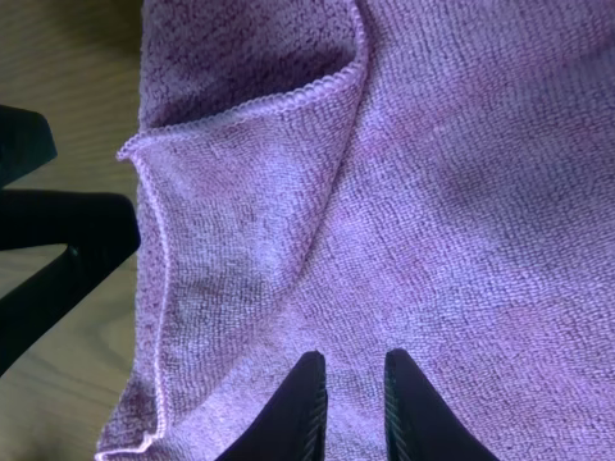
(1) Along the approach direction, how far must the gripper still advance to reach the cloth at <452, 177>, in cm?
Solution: Still 4.7 cm.
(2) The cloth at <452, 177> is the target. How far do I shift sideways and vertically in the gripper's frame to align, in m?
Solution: Aligning the claw with the cloth at <452, 177> in the gripper frame takes 0.030 m to the right and 0.034 m up.
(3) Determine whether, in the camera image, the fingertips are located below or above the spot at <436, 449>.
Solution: The fingertips appear above the spot at <436, 449> in the camera image.
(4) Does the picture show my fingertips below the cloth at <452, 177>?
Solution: Yes.
